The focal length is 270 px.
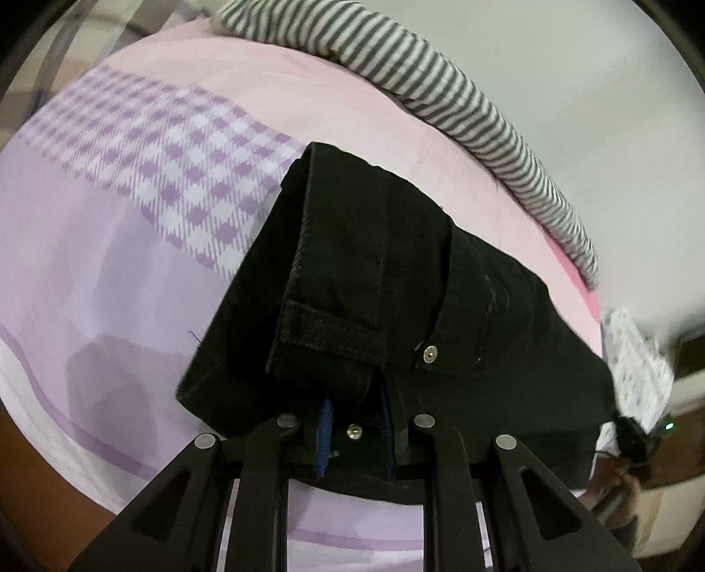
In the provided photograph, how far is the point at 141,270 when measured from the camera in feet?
0.402

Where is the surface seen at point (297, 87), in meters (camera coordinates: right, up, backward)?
(-0.064, 0.237, -0.233)

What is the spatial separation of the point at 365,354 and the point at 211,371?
3.30 inches

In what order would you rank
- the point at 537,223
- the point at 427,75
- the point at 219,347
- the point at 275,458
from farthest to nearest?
the point at 537,223
the point at 427,75
the point at 219,347
the point at 275,458

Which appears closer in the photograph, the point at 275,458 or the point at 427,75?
the point at 275,458

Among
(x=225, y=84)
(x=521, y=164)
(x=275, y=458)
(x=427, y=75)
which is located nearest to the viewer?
(x=275, y=458)

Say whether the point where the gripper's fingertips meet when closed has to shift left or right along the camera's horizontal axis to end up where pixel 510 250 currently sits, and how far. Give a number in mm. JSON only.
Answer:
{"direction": "right", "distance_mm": 223}

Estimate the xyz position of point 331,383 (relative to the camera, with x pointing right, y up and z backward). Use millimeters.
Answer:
(-8, -30, -92)

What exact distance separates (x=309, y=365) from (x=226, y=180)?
0.153 m

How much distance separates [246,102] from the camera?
7.63 inches

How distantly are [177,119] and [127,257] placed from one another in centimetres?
13.2

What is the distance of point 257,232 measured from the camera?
0.551 feet

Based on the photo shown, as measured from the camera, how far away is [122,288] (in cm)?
11.4

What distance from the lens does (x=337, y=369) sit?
91mm

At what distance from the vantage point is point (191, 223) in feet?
0.479

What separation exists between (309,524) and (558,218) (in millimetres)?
616

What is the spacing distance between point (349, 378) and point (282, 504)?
0.172 feet

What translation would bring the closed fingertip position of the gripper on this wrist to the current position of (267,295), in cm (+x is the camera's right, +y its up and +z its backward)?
(-4.7, 3.6, -1.3)

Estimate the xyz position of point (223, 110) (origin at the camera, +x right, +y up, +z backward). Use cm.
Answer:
(-11.8, 16.9, -17.9)

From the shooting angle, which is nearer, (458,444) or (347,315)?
(458,444)

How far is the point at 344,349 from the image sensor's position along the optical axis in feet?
0.300

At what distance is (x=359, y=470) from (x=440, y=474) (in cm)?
9.8

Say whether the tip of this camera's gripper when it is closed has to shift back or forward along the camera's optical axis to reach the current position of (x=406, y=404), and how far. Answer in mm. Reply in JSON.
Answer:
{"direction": "back", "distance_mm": 46}

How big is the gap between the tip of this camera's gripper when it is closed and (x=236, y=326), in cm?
6.6

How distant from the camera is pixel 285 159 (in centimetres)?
19.6

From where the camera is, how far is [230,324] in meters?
0.134
